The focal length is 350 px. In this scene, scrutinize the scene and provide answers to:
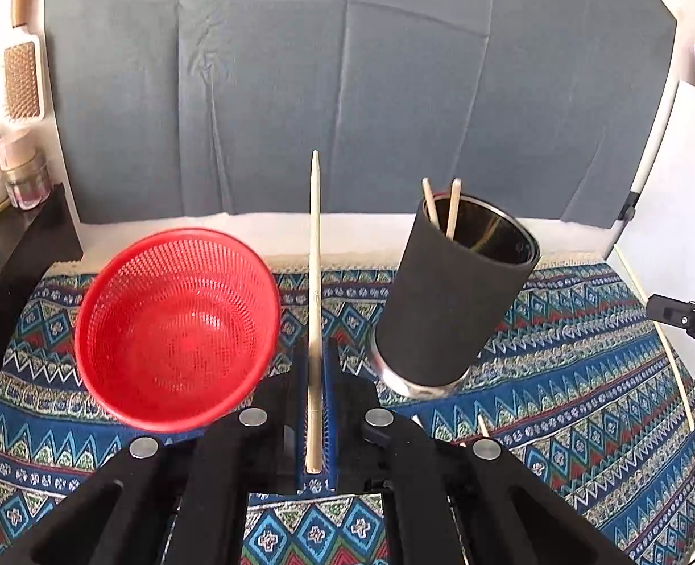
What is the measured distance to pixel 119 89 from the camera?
31.6cm

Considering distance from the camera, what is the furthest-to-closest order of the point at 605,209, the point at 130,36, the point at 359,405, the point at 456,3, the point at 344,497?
the point at 605,209 > the point at 456,3 > the point at 130,36 > the point at 344,497 > the point at 359,405

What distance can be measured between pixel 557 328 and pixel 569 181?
355mm

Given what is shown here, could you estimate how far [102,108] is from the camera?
0.324 meters

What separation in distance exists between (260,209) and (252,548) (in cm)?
43.2

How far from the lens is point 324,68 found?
1.221 feet

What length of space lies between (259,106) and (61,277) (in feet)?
1.088

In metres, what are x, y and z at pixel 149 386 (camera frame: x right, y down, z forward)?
(-0.172, 0.095, 0.265)

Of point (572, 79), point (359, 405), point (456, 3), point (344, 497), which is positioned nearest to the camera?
point (359, 405)

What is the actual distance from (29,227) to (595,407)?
74.1cm

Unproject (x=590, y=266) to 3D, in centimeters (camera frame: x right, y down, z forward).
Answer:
(49.2, -2.3, 58.4)

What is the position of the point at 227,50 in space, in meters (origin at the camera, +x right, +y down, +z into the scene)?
(-0.135, -0.271, 0.327)

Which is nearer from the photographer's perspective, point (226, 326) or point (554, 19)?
point (226, 326)

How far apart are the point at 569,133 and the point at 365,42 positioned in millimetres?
427

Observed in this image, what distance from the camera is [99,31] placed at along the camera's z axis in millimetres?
254

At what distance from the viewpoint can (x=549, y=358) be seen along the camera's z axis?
393 millimetres

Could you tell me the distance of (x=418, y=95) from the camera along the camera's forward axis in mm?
424

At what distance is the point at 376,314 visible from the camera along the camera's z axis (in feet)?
1.325

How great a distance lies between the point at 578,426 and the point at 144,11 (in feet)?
2.277

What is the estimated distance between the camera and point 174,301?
0.318m

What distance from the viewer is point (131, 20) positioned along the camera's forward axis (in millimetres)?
262

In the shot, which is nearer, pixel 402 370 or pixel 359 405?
pixel 359 405
